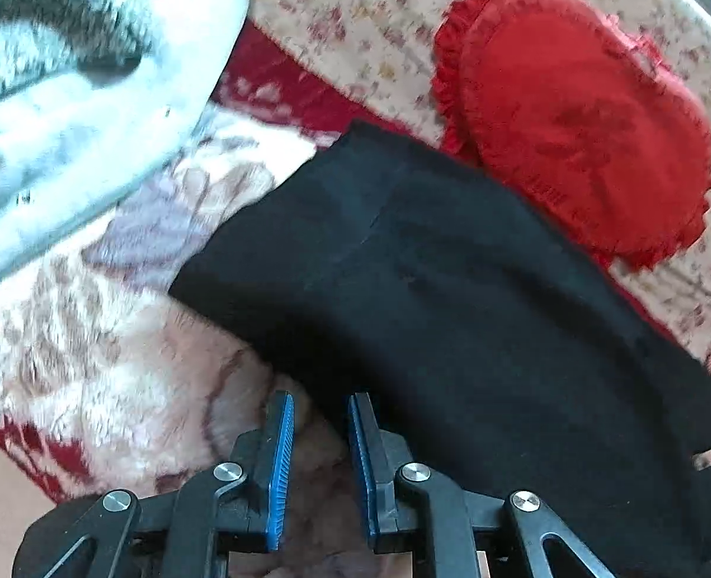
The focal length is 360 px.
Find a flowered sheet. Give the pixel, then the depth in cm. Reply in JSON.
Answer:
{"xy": [369, 9], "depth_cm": 41.4}

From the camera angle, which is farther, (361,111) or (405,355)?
(361,111)

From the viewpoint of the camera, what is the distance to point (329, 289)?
0.151m

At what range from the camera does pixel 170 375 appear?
0.145 m

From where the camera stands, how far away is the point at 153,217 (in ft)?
0.626

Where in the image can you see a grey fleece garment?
(28,110)

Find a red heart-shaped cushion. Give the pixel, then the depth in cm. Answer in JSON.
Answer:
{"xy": [576, 116], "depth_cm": 31.9}

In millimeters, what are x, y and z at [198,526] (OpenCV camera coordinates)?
(-29, 46, 54)

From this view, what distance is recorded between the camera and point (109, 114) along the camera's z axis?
19.4 cm

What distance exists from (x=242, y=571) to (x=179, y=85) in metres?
0.329

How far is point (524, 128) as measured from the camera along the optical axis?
354mm

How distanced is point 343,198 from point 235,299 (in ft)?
0.329

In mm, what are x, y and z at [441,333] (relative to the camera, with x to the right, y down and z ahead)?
(40, 20, 164)

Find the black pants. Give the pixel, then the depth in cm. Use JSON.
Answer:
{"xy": [440, 316], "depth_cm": 17.3}

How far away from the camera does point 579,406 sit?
15.8 centimetres

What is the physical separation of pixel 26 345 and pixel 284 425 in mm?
159

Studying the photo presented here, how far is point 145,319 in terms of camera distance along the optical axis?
0.504 feet

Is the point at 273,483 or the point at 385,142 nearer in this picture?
the point at 273,483

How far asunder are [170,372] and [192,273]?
0.153 feet

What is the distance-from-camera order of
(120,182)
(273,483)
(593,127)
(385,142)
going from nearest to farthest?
(273,483)
(120,182)
(385,142)
(593,127)

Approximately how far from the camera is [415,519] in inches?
2.57

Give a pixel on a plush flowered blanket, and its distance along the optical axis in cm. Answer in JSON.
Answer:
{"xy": [99, 358], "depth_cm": 14.0}
